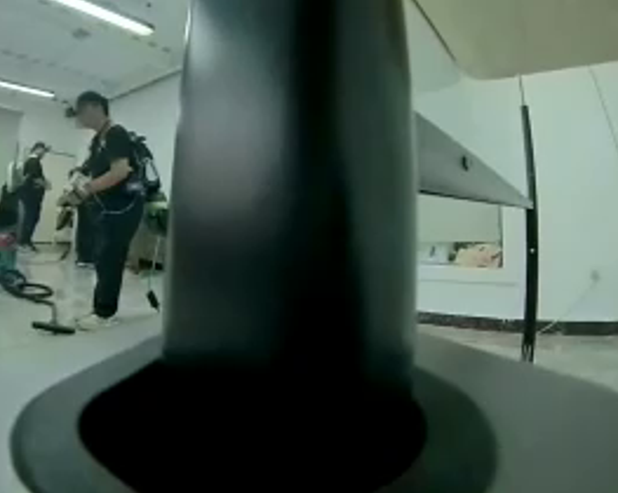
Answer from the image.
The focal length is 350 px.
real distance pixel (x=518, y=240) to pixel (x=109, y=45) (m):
4.63
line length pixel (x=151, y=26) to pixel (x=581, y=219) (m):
3.74
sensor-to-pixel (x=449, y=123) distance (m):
2.48
